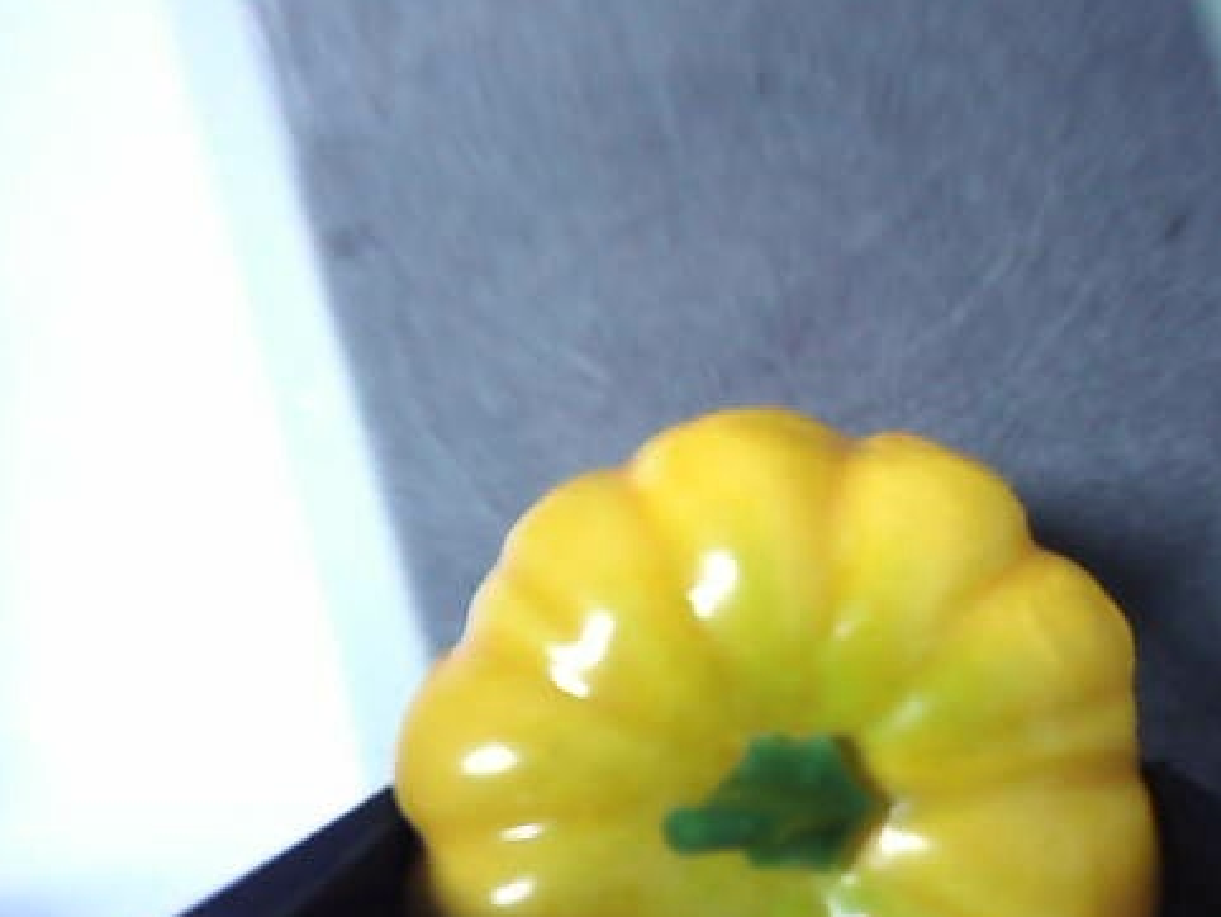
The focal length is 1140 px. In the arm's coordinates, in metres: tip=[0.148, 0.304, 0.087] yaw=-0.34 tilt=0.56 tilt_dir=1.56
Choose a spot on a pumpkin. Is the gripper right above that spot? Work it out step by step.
Pumpkin: pixel (786, 768)
Spot straight below the gripper: (789, 810)
Gap right in the picture ≈ 0.004 m
Gap up in the picture ≈ 0.006 m
Picture right, in the arm's axes = (cos(yaw), sin(yaw)) = (cos(-0.34), sin(-0.34)) = (0.943, -0.333)
Picture up, in the arm's axes = (-sin(yaw), cos(yaw)) = (0.333, 0.943)
Move = gap right · picture right + gap up · picture up = 0.004 · (0.943, -0.333) + 0.006 · (0.333, 0.943) = (0.006, 0.004) m
Goal = tip + move = (0.148, 0.304) + (0.006, 0.004) = (0.154, 0.308) m
Length of the move = √(0.006² + 0.004²) = 0.007 m
Lined up (within 0.02 m)? 0.007 < 0.02, so yes
